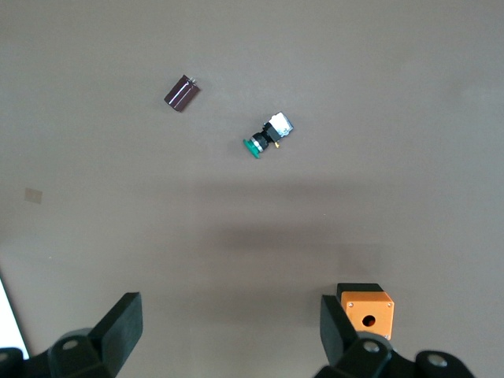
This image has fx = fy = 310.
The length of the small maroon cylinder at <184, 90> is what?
Approx. 54 mm.
